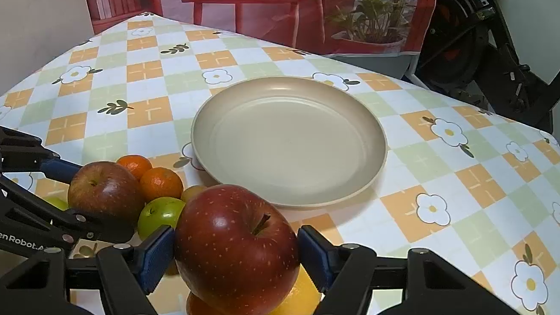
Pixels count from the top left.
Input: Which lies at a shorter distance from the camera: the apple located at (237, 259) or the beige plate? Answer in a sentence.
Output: That's the apple.
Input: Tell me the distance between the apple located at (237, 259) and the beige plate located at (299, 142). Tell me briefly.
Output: Looks like 22.7 centimeters.
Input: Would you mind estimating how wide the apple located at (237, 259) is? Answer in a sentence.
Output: I'd say 5.6 centimeters.
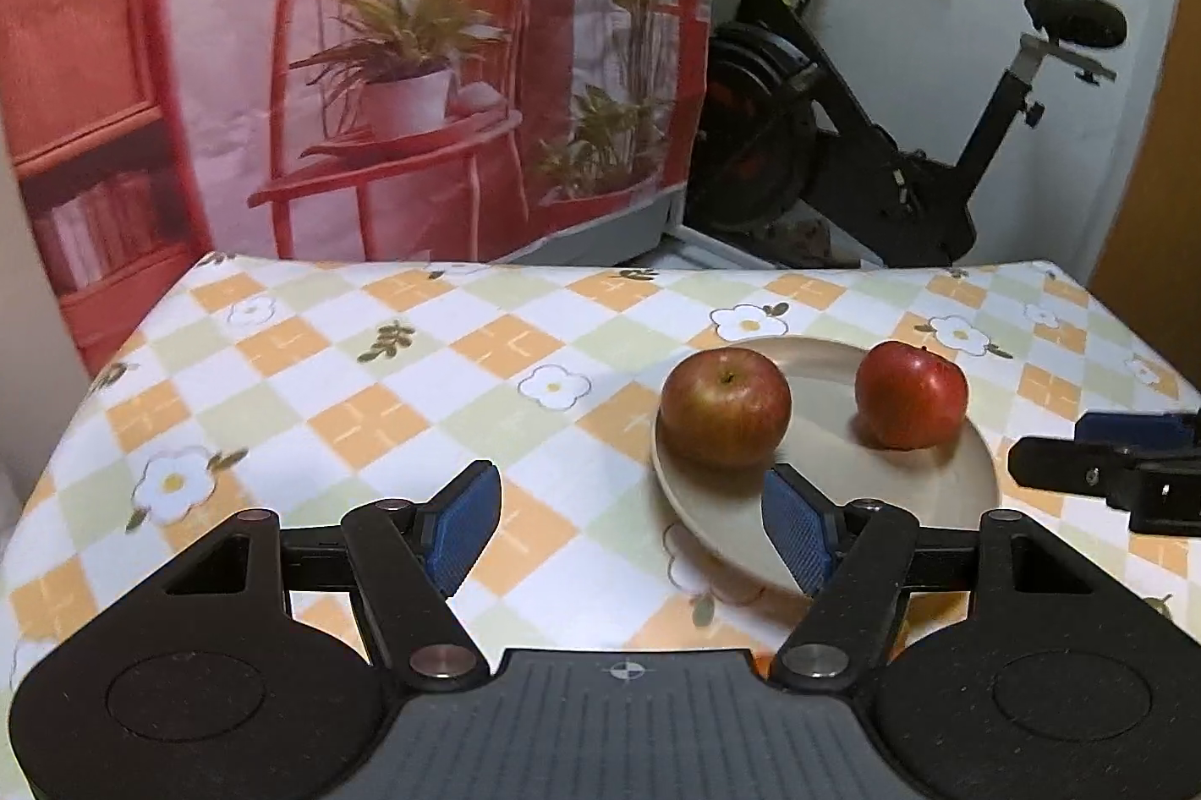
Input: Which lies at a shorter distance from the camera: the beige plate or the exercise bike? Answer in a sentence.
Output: That's the beige plate.
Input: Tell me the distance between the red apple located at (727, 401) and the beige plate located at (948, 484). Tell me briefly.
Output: Looks like 14.8 centimeters.
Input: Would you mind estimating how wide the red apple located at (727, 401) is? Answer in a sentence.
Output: I'd say 6.4 centimeters.
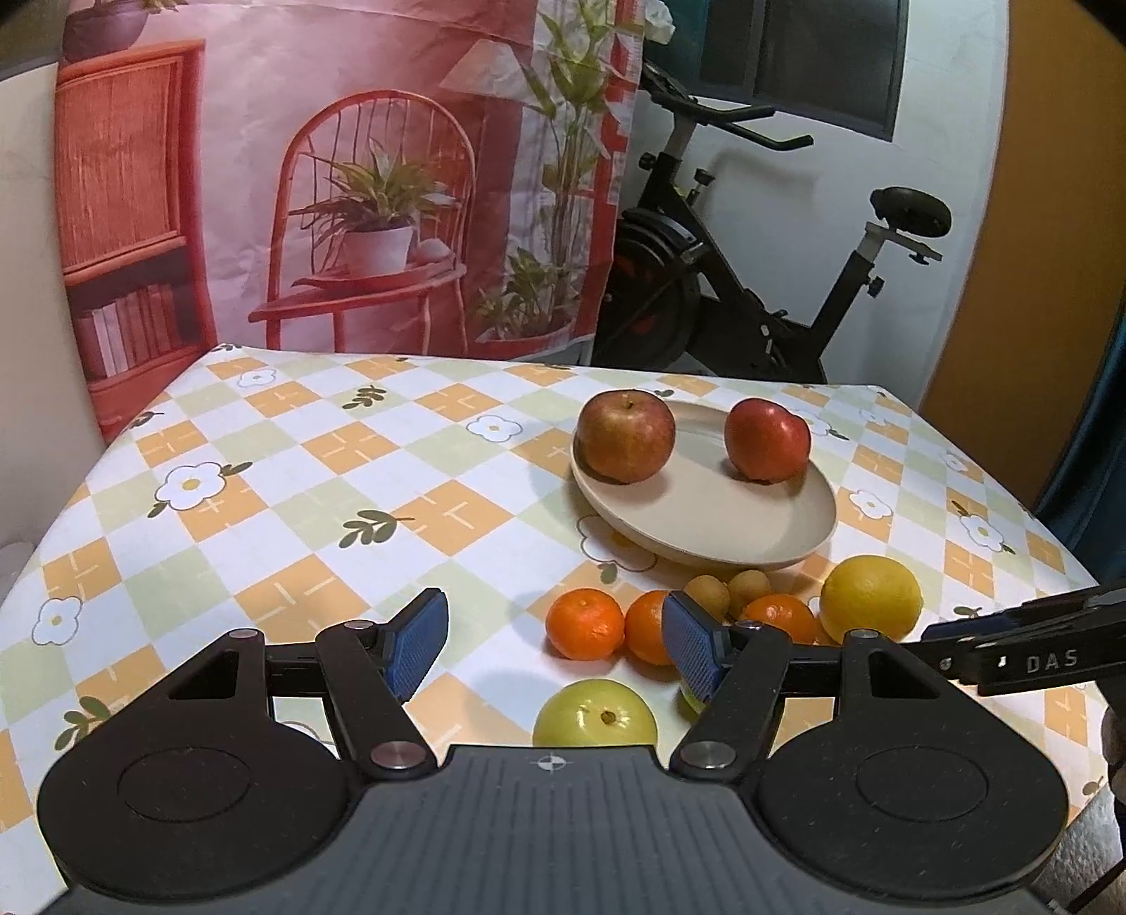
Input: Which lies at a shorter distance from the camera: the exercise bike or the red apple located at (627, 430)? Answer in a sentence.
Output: That's the red apple.
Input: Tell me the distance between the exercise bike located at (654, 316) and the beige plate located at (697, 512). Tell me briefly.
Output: Looks like 117.9 centimeters.
